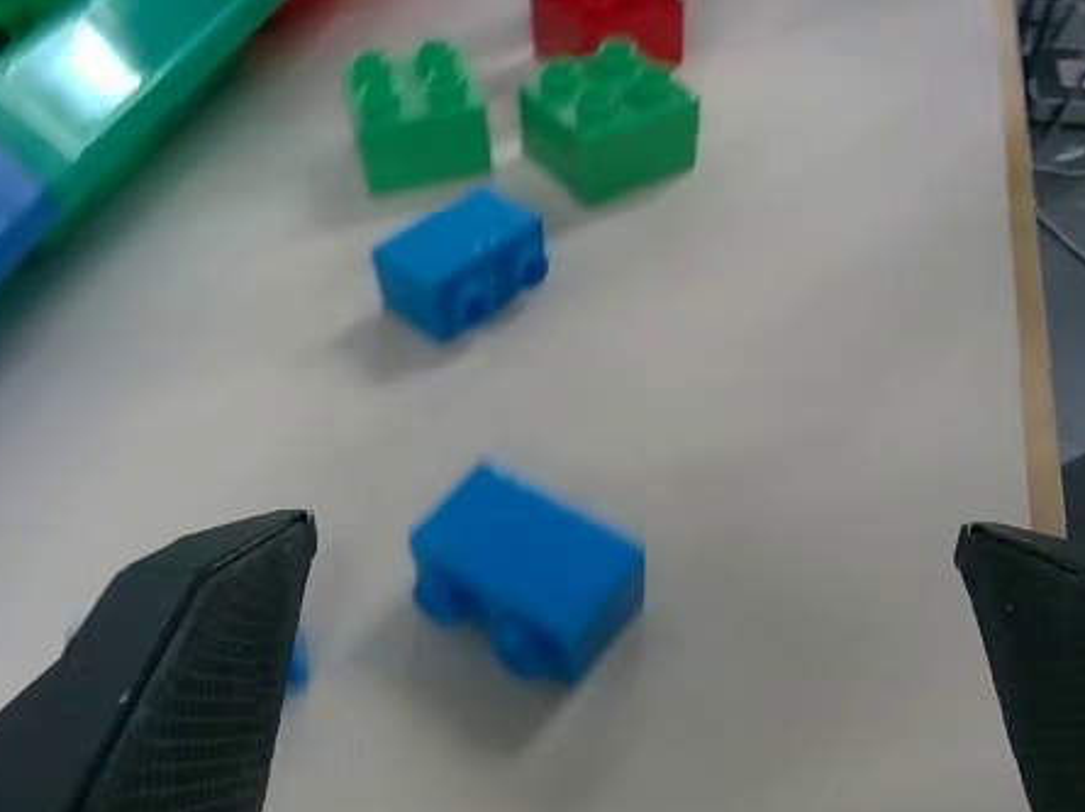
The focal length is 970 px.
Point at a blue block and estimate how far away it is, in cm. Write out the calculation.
Pixel: (515, 564)
Edges: (435, 515), (616, 634)
Size in the image = √((616 − 435)² + (634 − 515)²) = 217 px
Actual size ≈ 3.4 cm
Depth = focal length × actual size ÷ size in the image = 970 × 3.4 ÷ 217 = 15.2 cm
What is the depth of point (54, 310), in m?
0.22
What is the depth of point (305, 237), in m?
0.23
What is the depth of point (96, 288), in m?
0.22
